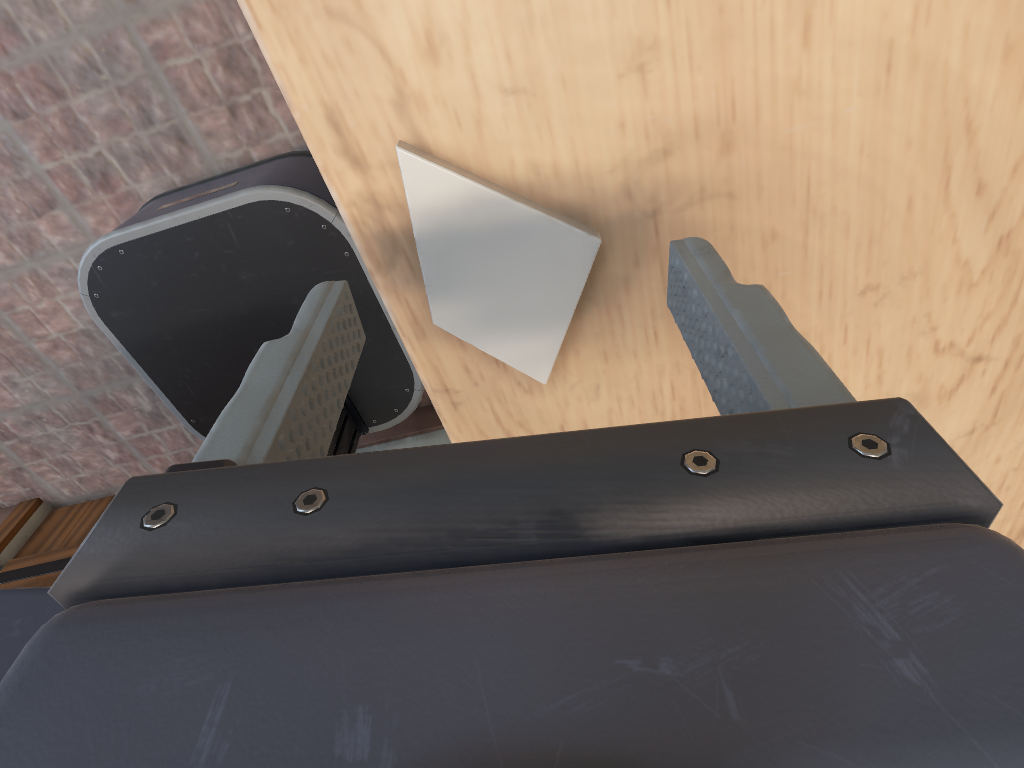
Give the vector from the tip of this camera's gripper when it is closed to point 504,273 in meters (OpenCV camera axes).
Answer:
(-0.002, -0.010, 0.027)

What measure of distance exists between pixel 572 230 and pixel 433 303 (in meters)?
0.053

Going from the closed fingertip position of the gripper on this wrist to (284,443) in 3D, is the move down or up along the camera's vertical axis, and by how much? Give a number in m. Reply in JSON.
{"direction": "down", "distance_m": 0.038}

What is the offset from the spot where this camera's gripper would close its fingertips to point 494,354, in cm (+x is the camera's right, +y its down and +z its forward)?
(-0.6, 1.6, 4.7)

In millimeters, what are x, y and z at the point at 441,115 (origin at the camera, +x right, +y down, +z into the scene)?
(-21, -79, 166)

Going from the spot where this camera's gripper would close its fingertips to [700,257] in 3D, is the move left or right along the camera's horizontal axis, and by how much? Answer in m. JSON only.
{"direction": "right", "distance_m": 0.048}

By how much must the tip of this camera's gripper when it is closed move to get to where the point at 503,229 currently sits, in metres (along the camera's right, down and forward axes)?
(-0.002, -0.023, 0.018)

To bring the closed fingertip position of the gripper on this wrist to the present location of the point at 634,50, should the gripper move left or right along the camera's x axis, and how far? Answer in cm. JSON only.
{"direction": "right", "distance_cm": 3.5}

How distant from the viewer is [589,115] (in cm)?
16.7

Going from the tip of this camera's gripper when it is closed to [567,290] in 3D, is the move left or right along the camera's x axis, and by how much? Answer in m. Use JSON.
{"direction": "right", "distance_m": 0.019}

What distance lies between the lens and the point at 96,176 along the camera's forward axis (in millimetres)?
1026

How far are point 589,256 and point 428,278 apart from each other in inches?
2.12

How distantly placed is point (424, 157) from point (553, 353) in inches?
3.18

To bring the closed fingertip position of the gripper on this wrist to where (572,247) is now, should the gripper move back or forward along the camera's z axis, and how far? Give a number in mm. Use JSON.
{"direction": "forward", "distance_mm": 22}

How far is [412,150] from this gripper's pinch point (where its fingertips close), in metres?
0.051

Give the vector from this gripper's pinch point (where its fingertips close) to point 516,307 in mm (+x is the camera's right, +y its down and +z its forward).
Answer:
(2, 0, 35)

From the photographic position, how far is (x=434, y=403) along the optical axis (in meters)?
0.233

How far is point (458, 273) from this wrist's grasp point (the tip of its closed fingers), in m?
0.033

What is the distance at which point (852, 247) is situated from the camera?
194 millimetres

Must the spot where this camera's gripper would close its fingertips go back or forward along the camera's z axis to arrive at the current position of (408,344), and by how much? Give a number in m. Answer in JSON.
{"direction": "forward", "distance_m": 0.053}
